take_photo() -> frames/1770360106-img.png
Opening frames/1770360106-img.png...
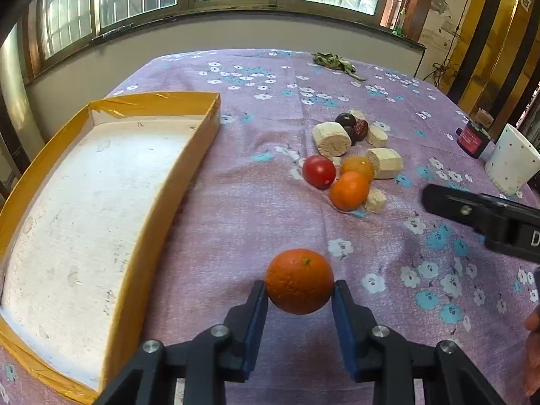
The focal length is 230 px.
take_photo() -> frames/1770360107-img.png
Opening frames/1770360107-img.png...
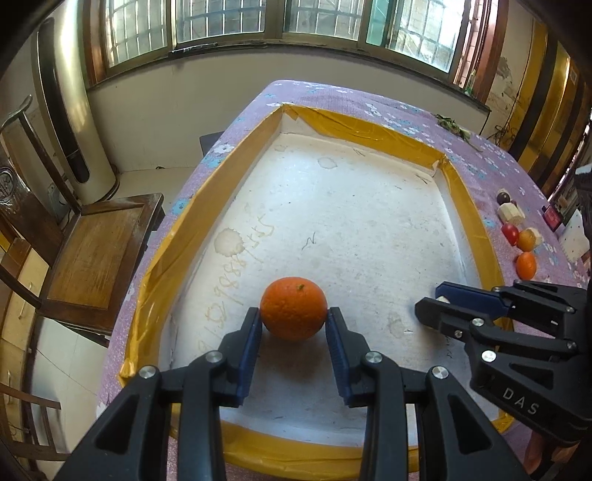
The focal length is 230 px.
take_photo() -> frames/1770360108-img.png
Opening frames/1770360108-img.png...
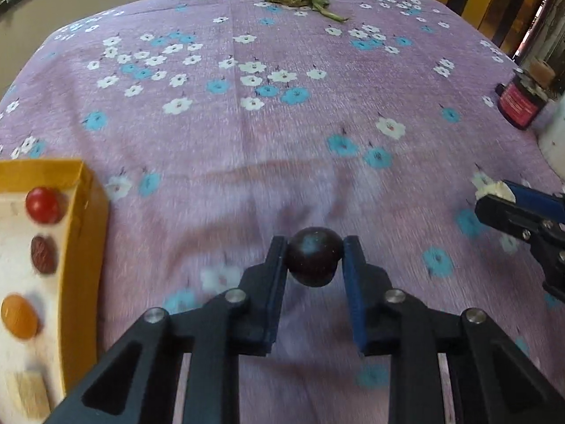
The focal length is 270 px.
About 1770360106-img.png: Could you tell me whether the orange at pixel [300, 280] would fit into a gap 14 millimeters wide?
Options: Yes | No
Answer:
No
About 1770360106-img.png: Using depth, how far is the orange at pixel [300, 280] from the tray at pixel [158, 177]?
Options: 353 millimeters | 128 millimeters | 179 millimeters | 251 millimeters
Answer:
179 millimeters
